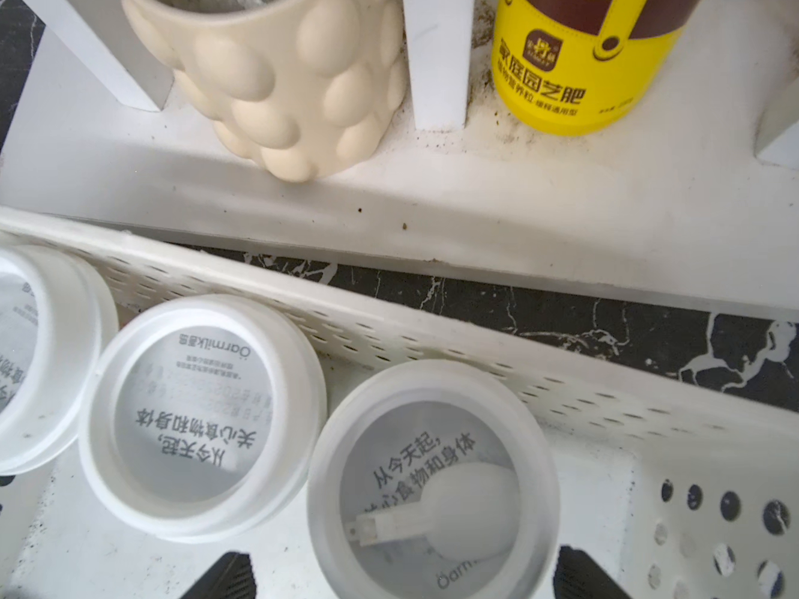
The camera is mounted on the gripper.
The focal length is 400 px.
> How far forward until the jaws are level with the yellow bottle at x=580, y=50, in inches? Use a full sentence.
The approach-axis offset between the TCP and the yellow bottle at x=580, y=50 is 4.3 in.
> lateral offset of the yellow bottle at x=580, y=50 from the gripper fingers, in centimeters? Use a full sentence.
The TCP must translate sideways to align with the yellow bottle at x=580, y=50, by 6.1 cm to the right.
